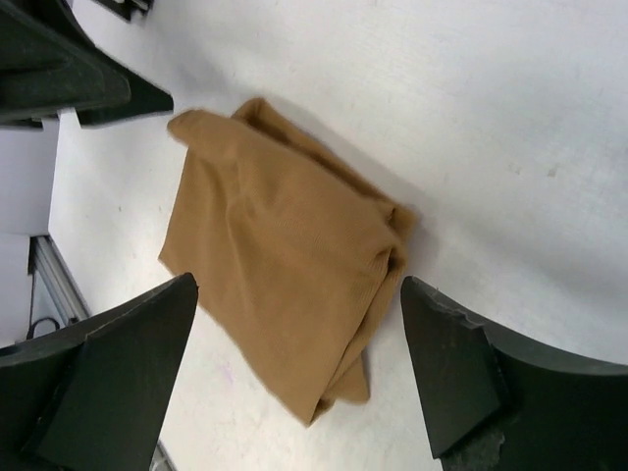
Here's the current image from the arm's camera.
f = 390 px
> How far is point (569, 281) from me, looking through this camera? Use a full sentence.
In this image, the depth of point (569, 281) is roughly 7.1 inches.
> Which object has the greater depth, point (589, 209) or point (105, 236)? Use a full sentence.
Comparing point (589, 209) with point (105, 236), the object at greater depth is point (105, 236).
> Find the distance between point (55, 336) and the camera. Use a full sentence.
The range from the camera to point (55, 336) is 3.4 inches.
